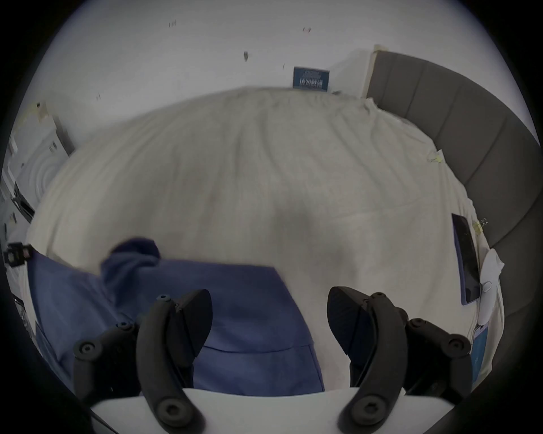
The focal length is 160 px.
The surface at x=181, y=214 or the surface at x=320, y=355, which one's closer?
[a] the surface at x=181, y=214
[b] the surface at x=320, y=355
[b] the surface at x=320, y=355
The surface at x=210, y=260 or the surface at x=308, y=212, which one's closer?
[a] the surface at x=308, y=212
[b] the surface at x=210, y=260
[b] the surface at x=210, y=260
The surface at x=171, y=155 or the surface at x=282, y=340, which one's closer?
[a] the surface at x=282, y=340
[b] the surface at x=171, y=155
[a] the surface at x=282, y=340
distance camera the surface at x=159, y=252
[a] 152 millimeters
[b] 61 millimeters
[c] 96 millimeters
[a] 152 millimeters
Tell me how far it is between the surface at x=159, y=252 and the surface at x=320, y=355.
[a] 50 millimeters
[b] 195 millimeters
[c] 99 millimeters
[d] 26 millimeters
[b] 195 millimeters
